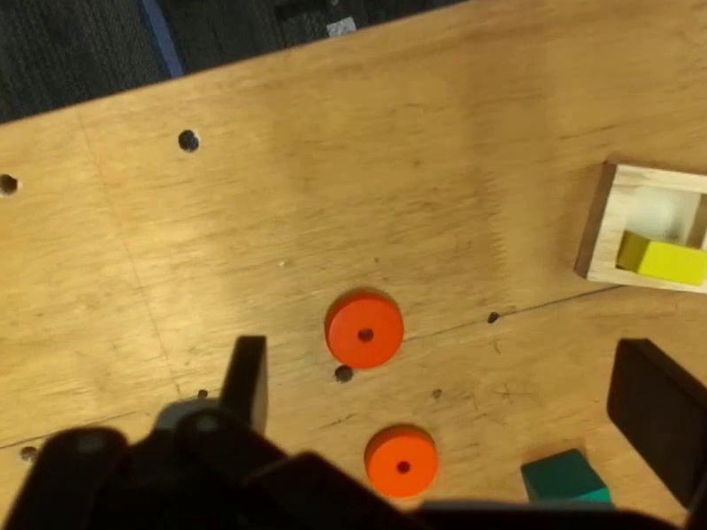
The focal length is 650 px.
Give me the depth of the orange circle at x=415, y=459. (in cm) 32.5 centimeters.
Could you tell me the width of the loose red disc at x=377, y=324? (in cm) 3.7 centimeters.
